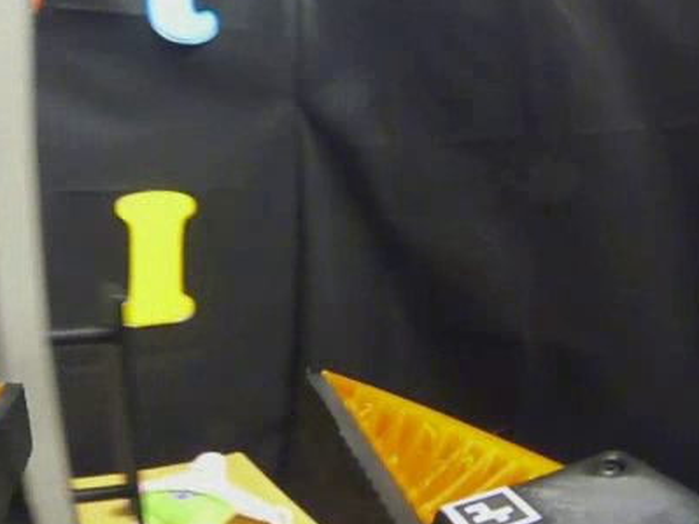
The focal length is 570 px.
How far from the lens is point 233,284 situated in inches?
48.18

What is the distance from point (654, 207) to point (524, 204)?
0.737 feet

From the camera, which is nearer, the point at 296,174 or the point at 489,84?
the point at 489,84

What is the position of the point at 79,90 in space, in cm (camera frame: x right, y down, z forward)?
(-49.2, -35.9, 92.9)

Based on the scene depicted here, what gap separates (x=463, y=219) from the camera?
990mm

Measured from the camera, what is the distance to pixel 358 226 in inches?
46.81

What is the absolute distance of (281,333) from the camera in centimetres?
132.0

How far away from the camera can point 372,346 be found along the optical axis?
3.974 feet

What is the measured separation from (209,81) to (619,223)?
2.756ft

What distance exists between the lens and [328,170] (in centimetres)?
122.3

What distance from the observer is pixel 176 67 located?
1.043m

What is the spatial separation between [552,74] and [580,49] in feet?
0.211

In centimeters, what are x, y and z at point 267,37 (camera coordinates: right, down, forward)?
(-16.2, -55.6, 115.5)

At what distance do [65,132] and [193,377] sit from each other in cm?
66.9

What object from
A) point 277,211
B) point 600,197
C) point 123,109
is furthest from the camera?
point 277,211

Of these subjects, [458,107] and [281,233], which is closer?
[458,107]

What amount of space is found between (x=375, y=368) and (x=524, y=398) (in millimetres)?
364

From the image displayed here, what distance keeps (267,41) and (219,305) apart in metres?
0.670

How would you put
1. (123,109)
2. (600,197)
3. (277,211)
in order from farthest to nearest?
1. (277,211)
2. (123,109)
3. (600,197)

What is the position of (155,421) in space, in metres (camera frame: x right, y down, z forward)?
(-0.405, 0.429, 1.212)

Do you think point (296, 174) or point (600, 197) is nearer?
point (600, 197)

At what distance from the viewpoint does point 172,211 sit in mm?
1110

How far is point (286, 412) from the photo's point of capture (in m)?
1.387
